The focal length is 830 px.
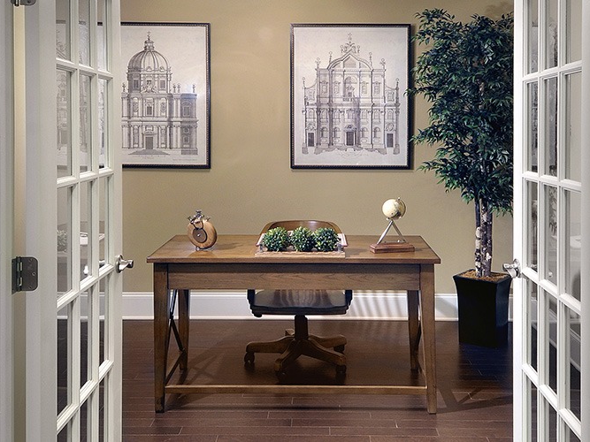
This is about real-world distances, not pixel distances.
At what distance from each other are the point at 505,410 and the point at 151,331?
2.70 m

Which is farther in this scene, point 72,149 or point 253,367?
point 253,367

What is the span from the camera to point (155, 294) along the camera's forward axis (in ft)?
13.5

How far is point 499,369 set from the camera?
16.0 ft

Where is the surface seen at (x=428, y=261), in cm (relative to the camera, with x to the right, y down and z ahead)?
(65, 20, 402)

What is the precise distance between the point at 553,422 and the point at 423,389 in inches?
62.9

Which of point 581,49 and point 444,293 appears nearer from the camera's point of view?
point 581,49

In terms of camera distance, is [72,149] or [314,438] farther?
[314,438]

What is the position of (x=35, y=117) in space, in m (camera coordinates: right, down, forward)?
(-0.65, -0.26, 2.09)

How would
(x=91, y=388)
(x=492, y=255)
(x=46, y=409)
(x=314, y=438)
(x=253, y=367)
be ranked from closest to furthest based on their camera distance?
(x=46, y=409) → (x=91, y=388) → (x=314, y=438) → (x=253, y=367) → (x=492, y=255)

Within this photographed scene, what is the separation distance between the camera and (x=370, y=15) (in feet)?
19.8

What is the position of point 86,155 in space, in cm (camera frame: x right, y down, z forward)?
(-66, -21, 262)

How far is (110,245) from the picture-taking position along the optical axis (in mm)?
2895

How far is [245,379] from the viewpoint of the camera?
4.68 meters

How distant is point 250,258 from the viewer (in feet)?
13.4

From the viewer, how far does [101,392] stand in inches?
112

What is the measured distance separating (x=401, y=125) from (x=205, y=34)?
5.19 feet

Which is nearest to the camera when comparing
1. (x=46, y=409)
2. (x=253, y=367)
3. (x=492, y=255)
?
(x=46, y=409)

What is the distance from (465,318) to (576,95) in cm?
336

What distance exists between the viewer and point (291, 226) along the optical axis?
205 inches

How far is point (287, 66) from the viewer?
609 centimetres

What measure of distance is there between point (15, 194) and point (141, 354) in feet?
10.7

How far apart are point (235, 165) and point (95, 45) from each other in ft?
11.4
